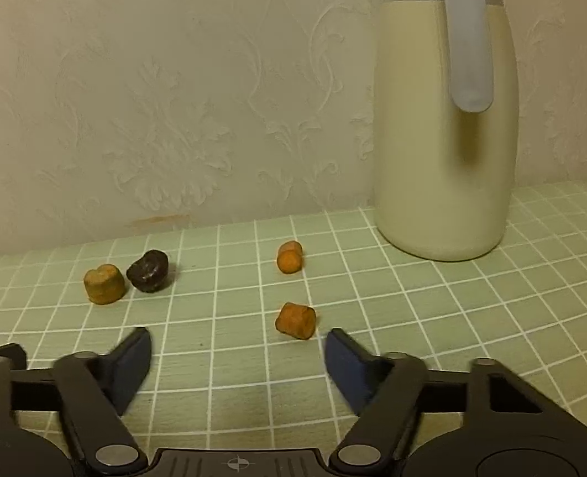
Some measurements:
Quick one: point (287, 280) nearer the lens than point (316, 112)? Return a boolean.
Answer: true
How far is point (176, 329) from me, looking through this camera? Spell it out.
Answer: thirty centimetres
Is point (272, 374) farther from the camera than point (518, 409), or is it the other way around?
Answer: point (272, 374)
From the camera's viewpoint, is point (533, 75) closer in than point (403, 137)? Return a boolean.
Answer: false
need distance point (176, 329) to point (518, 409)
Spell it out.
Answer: twenty-seven centimetres
